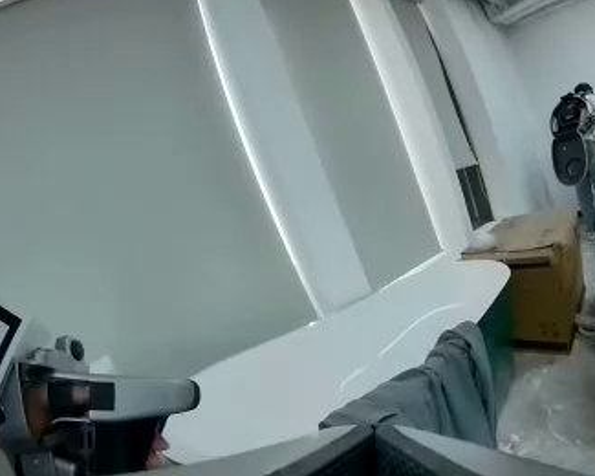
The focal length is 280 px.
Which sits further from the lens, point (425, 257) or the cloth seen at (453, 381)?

point (425, 257)

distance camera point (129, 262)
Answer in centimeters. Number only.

102.9

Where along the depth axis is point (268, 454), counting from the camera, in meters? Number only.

0.069

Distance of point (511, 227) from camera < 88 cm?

Nope

